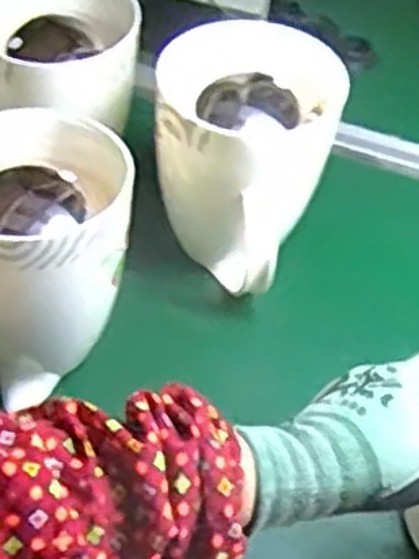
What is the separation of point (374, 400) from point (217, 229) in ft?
0.936

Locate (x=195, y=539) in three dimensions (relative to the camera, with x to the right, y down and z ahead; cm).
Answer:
(-0.6, 11.9, 41.1)

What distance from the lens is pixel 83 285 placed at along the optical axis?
24.16 inches

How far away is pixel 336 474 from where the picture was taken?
1.479ft

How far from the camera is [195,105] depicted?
2.312 feet

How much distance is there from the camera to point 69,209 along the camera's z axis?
635 mm

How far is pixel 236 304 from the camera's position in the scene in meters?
0.762

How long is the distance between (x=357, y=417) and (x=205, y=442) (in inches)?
3.68

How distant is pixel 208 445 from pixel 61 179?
0.277 meters

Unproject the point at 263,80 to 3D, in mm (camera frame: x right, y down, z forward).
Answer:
(42, -159, 739)

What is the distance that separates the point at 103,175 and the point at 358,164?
0.317 metres

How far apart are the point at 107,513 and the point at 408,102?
2.453 ft

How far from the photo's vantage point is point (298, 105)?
2.373ft

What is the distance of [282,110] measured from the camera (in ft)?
2.470

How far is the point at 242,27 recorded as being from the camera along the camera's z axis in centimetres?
72.8

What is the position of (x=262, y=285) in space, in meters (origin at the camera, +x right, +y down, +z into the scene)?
(0.040, 0.005, 0.722)

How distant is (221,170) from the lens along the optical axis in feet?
2.243
